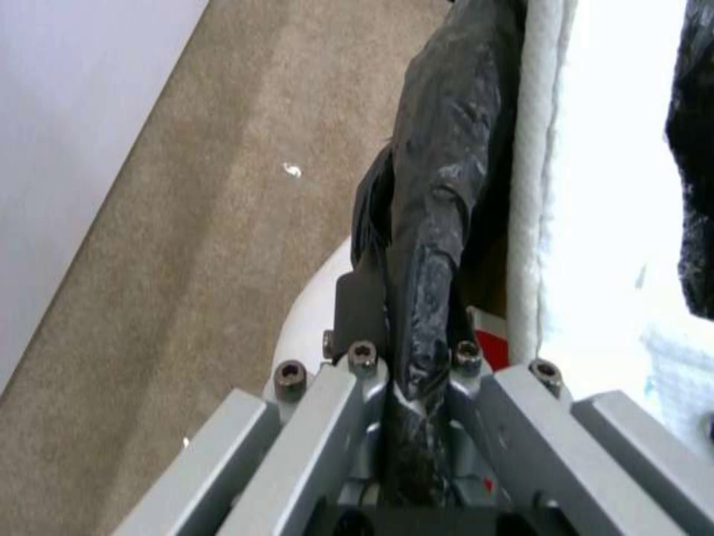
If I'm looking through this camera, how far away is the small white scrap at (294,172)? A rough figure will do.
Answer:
roughly 623 millimeters
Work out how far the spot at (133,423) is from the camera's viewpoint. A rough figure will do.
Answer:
roughly 438 millimeters
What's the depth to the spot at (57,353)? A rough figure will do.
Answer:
roughly 440 millimeters
